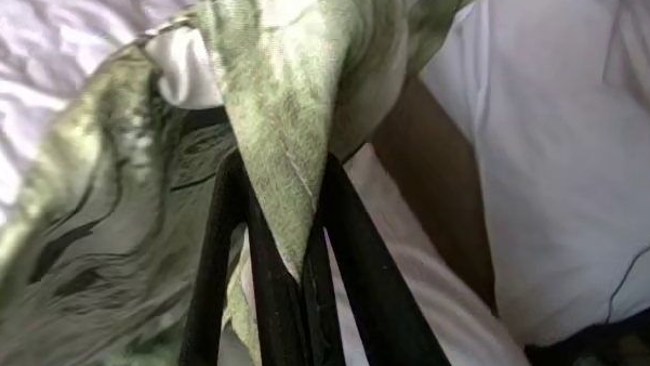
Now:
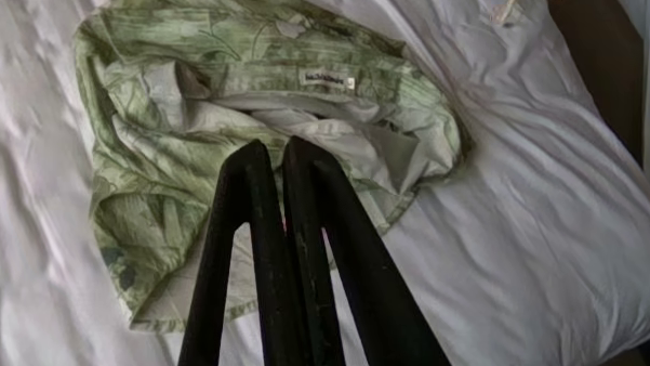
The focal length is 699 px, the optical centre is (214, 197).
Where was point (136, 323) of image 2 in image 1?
out of view
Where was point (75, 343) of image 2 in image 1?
out of view
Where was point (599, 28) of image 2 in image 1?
[435, 139]
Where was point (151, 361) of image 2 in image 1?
out of view
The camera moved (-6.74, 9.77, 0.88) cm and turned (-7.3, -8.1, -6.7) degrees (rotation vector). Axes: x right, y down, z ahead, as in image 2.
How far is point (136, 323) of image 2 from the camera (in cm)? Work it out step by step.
Same point in image 1: out of view, so can't triangulate
Depth by eye ≈ 57.1 cm
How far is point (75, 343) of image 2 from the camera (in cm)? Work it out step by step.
Same point in image 1: out of view, so can't triangulate
Depth by eye ≈ 55.4 cm
